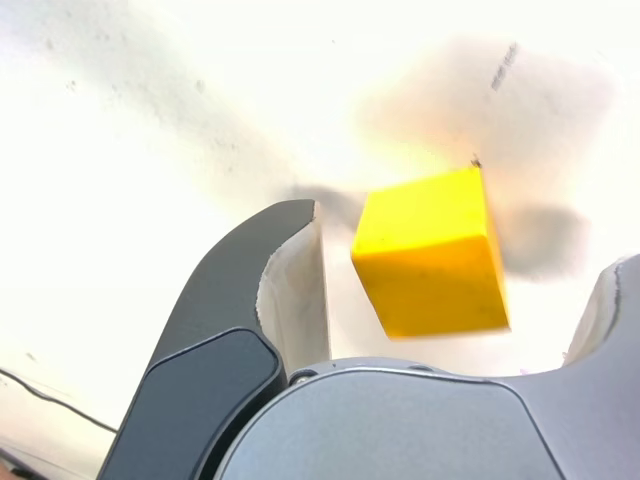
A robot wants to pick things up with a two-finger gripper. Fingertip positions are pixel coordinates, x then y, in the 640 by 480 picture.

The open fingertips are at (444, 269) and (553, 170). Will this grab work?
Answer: No

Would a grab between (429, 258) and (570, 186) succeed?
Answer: No

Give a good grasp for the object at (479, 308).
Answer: [[337, 263], [564, 226]]

